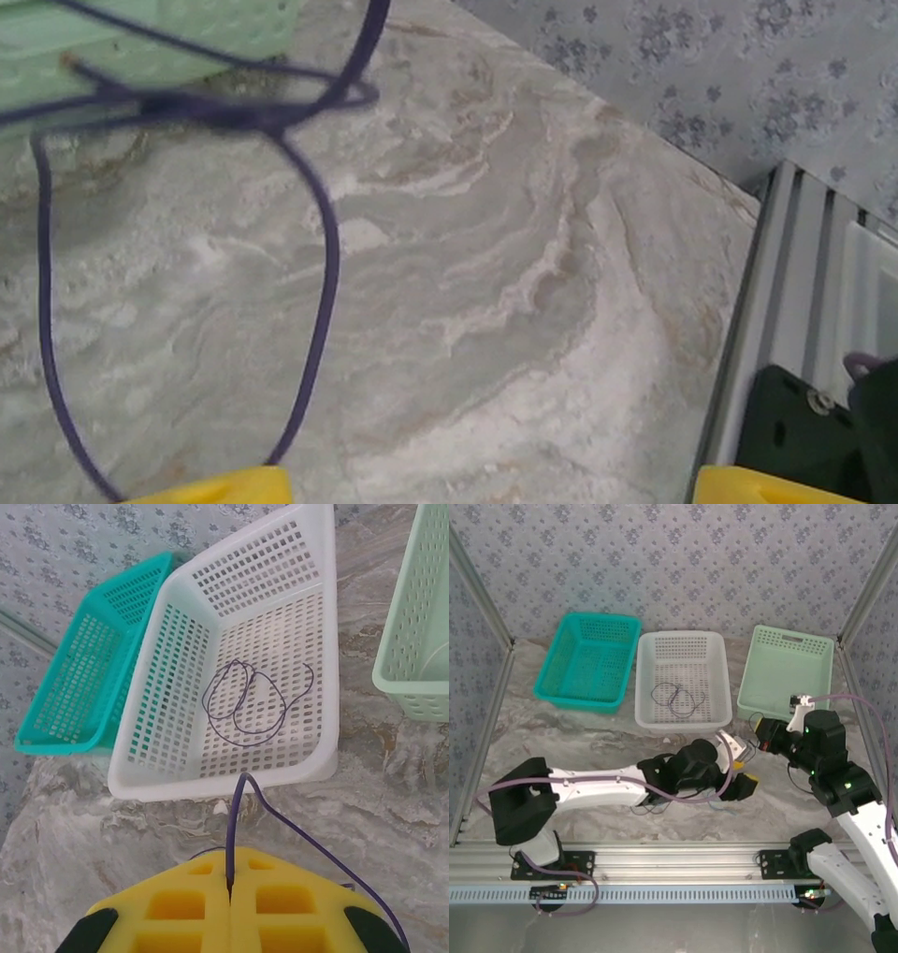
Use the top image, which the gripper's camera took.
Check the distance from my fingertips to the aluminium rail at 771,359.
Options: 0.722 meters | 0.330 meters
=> 0.330 meters
